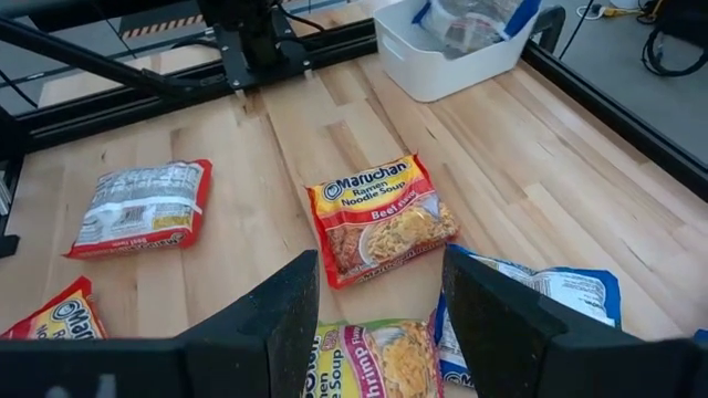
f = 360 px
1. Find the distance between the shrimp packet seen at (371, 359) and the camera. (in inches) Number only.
10.3
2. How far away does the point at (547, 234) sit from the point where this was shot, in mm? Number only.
357
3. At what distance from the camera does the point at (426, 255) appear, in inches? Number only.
13.9
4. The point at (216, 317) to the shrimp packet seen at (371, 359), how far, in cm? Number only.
22.3
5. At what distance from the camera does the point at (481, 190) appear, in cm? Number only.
39.7
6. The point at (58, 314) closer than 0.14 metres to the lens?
No.
